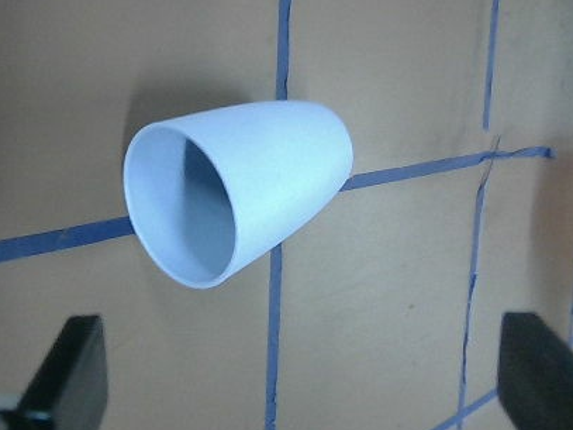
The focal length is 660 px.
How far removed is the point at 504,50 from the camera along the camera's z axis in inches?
22.22

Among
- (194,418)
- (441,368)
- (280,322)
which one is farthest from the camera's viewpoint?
(441,368)

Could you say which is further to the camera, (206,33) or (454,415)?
(454,415)

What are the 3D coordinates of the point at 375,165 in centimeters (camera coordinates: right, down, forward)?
(6.3, -3.5, 46.9)

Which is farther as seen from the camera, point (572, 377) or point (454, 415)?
point (454, 415)

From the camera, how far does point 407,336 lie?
539 mm

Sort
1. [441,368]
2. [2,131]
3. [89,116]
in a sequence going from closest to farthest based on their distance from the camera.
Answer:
[2,131] < [89,116] < [441,368]

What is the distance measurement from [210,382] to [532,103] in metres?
0.406

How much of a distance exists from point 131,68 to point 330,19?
14.7cm

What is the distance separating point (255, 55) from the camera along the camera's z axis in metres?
0.373

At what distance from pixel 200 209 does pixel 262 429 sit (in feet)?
0.576

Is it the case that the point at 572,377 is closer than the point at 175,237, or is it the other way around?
the point at 572,377

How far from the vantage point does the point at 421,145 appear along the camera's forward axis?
1.656 feet

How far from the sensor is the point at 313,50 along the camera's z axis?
403 millimetres

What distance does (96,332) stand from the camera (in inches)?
5.41

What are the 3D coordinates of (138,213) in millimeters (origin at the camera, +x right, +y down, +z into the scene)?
(-72, -1, 318)

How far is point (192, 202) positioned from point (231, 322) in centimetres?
9.6

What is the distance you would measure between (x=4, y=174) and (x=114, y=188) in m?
0.056

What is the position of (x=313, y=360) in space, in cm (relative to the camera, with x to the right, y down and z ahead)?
(1.8, 9.9, 46.1)

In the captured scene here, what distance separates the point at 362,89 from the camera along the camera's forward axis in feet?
1.455

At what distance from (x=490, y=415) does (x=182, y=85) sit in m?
0.495

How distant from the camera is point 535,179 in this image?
0.651 meters

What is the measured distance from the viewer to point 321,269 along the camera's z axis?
44.9 cm
